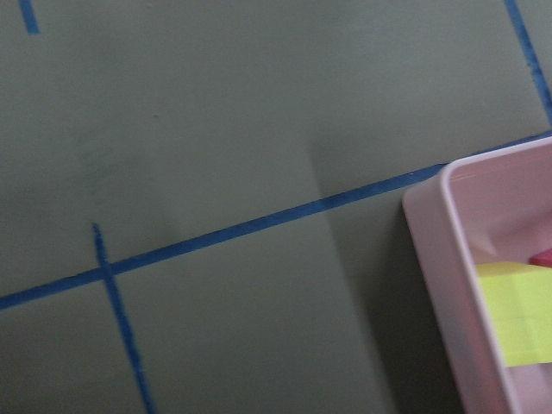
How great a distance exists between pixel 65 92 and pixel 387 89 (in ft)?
0.888

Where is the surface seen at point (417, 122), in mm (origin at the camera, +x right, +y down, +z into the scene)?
(120, -73, 340)

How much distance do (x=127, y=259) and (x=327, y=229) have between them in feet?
0.546

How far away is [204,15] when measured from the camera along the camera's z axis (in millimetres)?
340

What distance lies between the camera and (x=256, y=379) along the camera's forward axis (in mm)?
328

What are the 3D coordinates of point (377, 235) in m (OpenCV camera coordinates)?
(0.084, 0.022, 0.334)

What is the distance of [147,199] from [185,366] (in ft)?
0.461

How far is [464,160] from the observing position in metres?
0.232

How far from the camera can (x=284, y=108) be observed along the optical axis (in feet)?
1.108

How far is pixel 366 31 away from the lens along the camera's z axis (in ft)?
1.124

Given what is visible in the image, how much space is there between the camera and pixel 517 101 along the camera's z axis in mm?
343

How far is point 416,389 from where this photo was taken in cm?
32.8

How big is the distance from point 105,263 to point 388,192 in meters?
0.241

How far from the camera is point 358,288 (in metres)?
0.332
